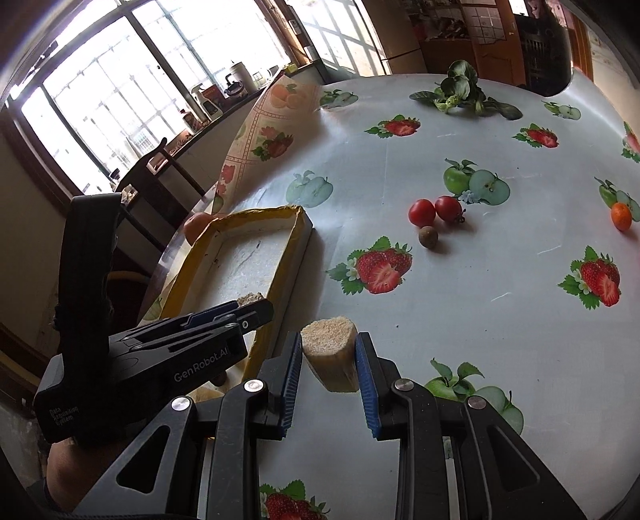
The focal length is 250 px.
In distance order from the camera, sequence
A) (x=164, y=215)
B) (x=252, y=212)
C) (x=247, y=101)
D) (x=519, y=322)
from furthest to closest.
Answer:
(x=247, y=101)
(x=164, y=215)
(x=252, y=212)
(x=519, y=322)

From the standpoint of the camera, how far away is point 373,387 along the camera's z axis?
0.250 feet

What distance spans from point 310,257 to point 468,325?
0.199 metres

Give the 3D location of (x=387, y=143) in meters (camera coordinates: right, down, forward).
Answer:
(0.096, -0.210, 0.342)

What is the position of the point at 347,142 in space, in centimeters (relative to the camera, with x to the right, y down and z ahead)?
(3.6, -22.7, 37.8)

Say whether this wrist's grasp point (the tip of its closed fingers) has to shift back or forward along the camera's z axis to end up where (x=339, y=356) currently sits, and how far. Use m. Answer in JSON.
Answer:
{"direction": "back", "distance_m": 0.018}

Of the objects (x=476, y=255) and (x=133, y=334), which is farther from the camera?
(x=476, y=255)

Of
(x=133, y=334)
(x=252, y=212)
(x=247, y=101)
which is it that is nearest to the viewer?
(x=133, y=334)

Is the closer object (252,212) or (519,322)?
(519,322)

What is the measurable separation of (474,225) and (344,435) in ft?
0.816

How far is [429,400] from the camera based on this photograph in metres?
0.066

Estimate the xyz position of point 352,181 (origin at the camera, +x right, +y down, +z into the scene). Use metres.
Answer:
(0.038, -0.140, 0.345)

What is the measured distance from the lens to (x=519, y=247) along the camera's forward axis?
19.7cm

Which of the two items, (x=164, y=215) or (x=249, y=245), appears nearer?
(x=249, y=245)

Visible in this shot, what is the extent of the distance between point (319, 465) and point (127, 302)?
138.2 centimetres

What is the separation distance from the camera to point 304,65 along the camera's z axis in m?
1.288

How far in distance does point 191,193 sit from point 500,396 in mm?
1417

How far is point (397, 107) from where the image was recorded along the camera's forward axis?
37.4 centimetres

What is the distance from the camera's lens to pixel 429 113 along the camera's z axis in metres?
0.341

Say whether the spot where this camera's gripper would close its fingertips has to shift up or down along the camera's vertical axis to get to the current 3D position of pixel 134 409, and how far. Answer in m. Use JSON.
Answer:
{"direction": "down", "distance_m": 0.017}

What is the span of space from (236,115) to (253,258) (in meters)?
1.267

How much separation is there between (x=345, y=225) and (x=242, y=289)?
16.4cm

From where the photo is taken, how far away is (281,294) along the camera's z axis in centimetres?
26.0

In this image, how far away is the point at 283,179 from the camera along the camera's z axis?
0.419 metres

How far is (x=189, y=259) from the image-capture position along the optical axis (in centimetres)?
34.6

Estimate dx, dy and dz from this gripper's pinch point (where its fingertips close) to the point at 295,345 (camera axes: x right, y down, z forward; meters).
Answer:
(-0.015, -0.005, -0.022)

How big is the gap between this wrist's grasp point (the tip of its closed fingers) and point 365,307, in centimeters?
11.5
